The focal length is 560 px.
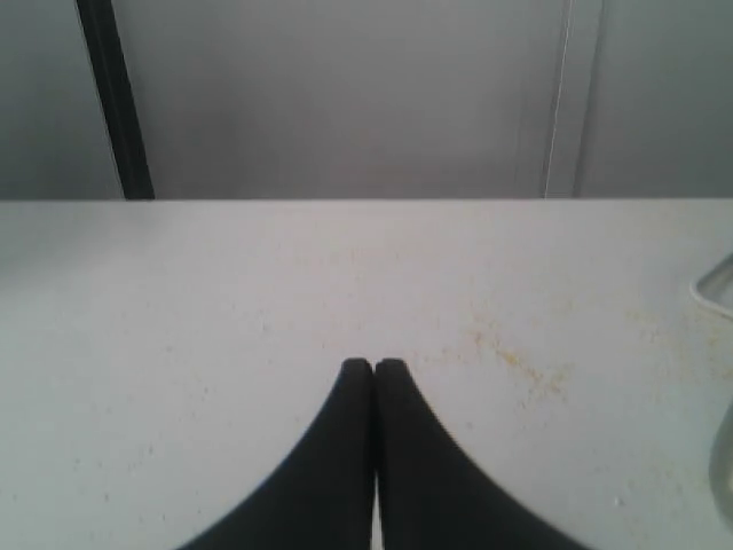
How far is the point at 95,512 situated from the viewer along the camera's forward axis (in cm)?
32.3

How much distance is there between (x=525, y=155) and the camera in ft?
3.580

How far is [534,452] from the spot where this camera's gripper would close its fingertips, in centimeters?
27.7

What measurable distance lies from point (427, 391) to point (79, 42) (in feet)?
2.949

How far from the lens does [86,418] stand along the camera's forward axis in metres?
0.392

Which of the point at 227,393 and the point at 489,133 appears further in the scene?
the point at 489,133

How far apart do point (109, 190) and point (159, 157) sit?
4.46 inches

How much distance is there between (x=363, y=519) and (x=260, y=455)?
1.035 feet

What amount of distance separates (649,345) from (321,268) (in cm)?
30.2

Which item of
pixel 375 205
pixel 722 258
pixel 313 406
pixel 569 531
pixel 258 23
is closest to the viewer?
pixel 569 531

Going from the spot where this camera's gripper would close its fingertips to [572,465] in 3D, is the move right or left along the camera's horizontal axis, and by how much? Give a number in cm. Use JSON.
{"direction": "right", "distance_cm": 12.5}

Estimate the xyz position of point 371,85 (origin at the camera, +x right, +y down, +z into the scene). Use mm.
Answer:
(12, -302, 1039)

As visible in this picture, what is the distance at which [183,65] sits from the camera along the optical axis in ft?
3.403

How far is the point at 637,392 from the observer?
404 millimetres

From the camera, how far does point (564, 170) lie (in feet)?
3.626

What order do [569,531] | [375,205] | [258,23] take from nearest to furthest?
[569,531] → [375,205] → [258,23]

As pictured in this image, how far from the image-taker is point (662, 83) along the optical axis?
3.349 feet

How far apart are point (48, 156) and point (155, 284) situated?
0.672 meters

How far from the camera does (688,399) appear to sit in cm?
39.7

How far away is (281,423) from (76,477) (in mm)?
126

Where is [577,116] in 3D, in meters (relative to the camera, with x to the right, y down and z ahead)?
(0.395, -0.248, 1.055)

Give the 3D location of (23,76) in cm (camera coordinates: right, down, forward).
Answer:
(-60.0, -30.4, 100.0)

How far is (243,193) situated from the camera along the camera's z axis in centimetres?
114.1

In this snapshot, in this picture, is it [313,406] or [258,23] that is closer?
[313,406]

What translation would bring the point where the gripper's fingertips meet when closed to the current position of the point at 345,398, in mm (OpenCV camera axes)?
(-5, -7, -23)

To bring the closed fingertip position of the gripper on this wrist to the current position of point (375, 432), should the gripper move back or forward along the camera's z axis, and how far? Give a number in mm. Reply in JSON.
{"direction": "back", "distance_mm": 31}

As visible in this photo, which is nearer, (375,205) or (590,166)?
(375,205)
